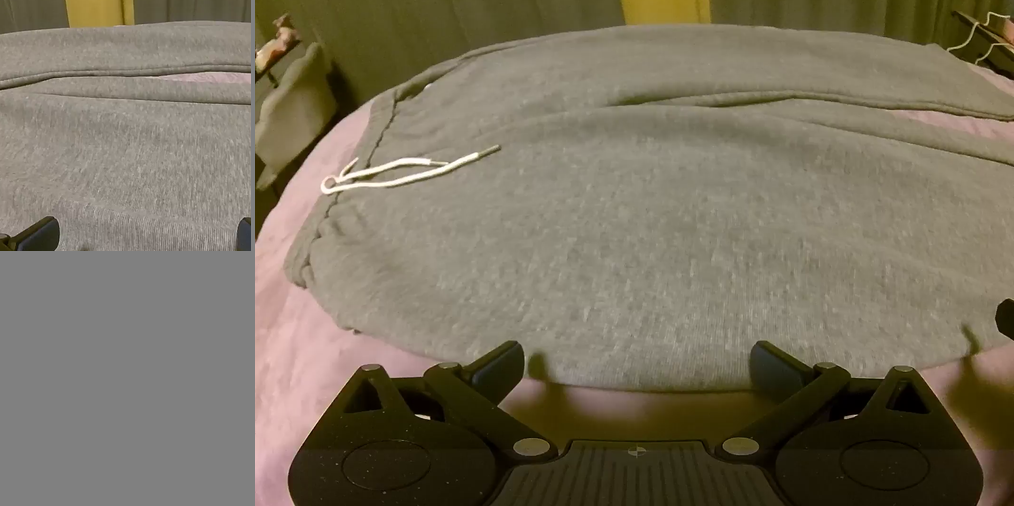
**Question:** Relative to the camera, is the pants located at (143, 155) farther off than point (70, 244)? Answer yes or no.
**Answer:** yes

**Question:** Camera distance of point (207, 12)? Reply in plain English.
**Answer:** Looks like 1162mm.

**Question:** Tell me the distance from the camera to point (240, 117). Reply in plain English.
**Answer:** Approximately 267mm.

**Question:** I need the actual distance from point (207, 12) to the pants located at (143, 155), not the on-screen one. Reply in plain English.
**Answer:** Approximately 1128mm.

**Question:** What's the distance to point (146, 225) from the camera position? Reply in plain English.
**Answer:** About 175mm from the camera.

**Question:** Estimate the camera's range to point (195, 140). Reply in plain English.
**Answer:** About 242mm from the camera.

**Question:** camera to point (74, 191) distance pls
Reply in plain English.
**Answer:** Looks like 206mm.

